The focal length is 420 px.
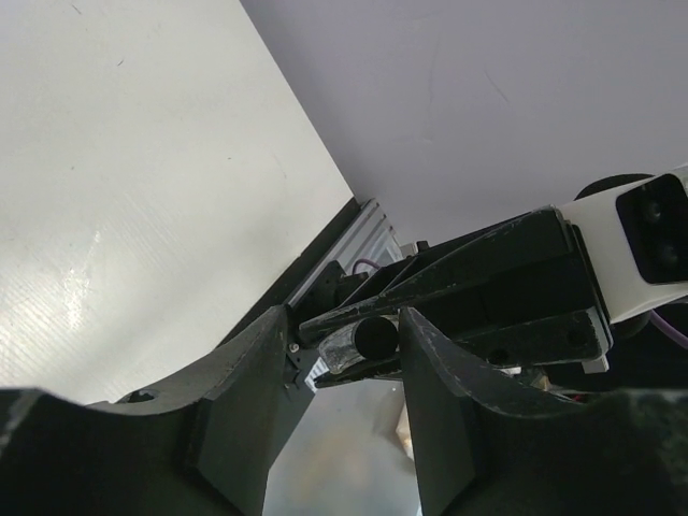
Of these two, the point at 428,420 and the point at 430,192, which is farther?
the point at 430,192

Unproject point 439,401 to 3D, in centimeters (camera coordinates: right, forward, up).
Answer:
(1.8, 8.3, -2.7)

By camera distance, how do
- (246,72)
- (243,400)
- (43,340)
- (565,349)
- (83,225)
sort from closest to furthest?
(243,400)
(565,349)
(43,340)
(83,225)
(246,72)

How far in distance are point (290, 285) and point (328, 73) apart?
39.6cm

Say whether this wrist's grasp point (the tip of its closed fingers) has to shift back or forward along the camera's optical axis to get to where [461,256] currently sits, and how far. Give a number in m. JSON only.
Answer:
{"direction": "forward", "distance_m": 0.049}

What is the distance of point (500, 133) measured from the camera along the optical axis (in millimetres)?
694

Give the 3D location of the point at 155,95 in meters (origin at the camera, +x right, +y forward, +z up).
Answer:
(-0.247, 0.541, 0.219)

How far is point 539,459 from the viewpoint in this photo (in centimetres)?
4.8

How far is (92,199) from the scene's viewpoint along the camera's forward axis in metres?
0.457

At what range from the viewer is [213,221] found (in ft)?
1.868

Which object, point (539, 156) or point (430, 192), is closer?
point (539, 156)

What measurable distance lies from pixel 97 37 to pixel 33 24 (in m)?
0.064

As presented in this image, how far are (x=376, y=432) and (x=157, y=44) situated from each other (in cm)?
68.3

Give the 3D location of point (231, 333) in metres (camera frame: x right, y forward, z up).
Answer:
(-0.151, 0.556, -0.091)

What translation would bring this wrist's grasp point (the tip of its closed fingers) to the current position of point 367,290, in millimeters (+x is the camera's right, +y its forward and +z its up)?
(13, 88, 2)

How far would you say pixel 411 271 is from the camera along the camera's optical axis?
231 mm

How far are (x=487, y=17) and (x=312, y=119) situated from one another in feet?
1.174

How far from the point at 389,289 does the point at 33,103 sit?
1.472 feet

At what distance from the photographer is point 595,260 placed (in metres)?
0.191

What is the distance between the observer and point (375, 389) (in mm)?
752

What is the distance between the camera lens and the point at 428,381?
0.095 m

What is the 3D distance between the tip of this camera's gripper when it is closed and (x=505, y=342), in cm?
8.8

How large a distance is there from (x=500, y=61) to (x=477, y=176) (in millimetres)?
192

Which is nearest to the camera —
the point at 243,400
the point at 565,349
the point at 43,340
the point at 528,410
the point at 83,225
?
the point at 528,410

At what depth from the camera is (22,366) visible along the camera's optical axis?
380 millimetres

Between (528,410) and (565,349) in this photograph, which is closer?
(528,410)

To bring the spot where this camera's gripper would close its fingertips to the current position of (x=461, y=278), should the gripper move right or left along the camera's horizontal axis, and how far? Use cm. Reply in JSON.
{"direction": "right", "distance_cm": 5.6}
